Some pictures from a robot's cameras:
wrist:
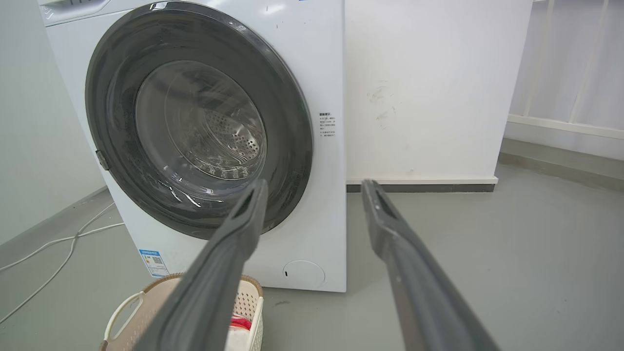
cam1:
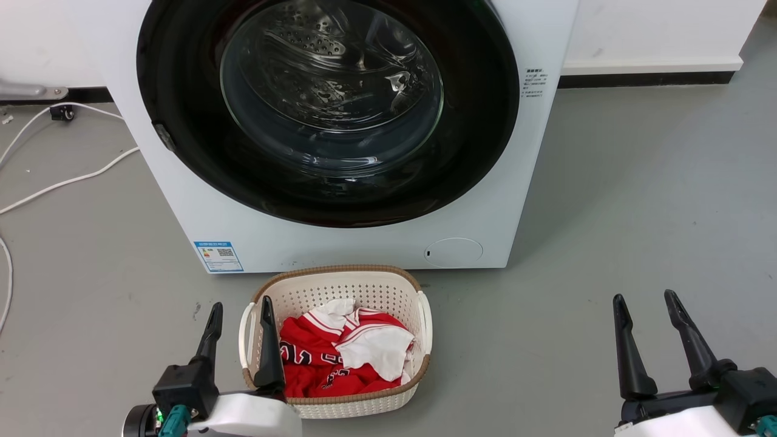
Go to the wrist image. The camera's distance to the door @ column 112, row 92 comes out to 48 cm.
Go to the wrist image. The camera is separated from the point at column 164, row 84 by 50 cm.
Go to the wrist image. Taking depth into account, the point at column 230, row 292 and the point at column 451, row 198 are 120 cm apart.
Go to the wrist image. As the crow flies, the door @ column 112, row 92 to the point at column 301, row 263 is 57 cm.
